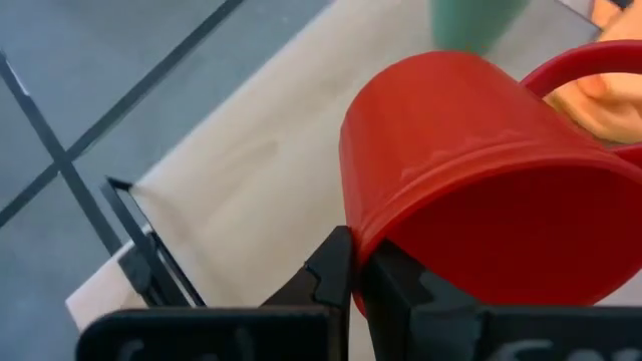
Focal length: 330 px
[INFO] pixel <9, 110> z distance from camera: 1.691 meters
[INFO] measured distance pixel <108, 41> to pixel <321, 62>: 1.849 meters
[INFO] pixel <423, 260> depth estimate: 0.134 meters
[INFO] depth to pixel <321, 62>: 0.308 meters
